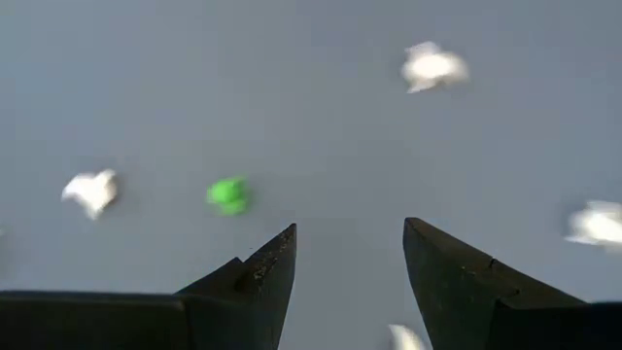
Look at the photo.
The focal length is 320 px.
**Question:** how far in front of the tool tip is the white ghost seen at [91, 189], along the approach
**Answer:** About 7.3cm.

**Question:** so is the white ghost seen at [91, 189] left of the tool tip or what
True or false?
**Answer:** True.

